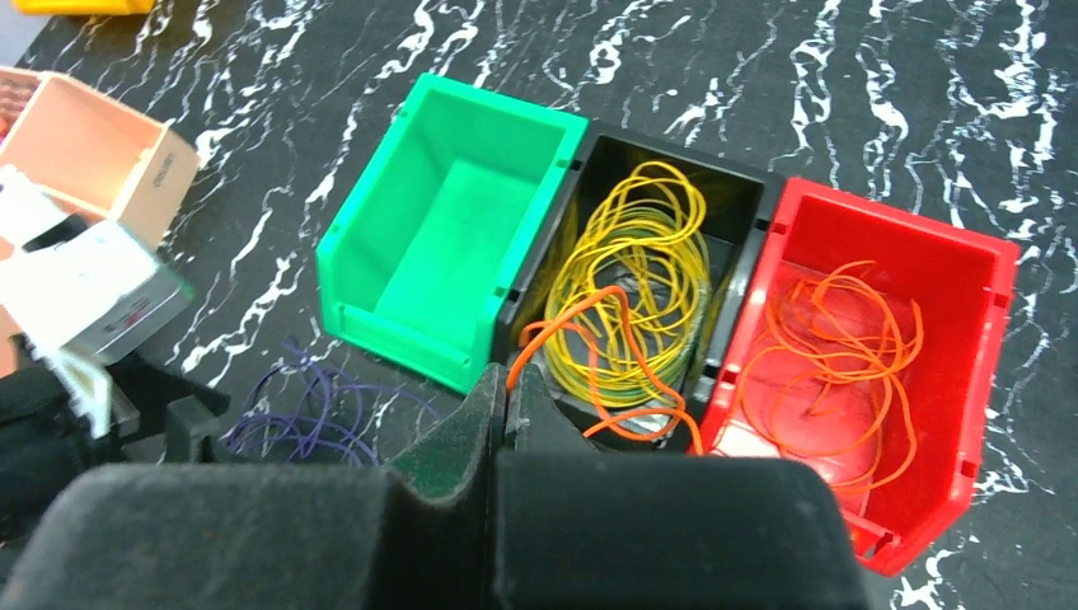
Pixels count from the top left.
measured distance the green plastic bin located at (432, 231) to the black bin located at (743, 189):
219 millimetres.
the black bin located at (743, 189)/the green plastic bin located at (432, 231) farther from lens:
The green plastic bin.
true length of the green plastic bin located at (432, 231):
183 millimetres.
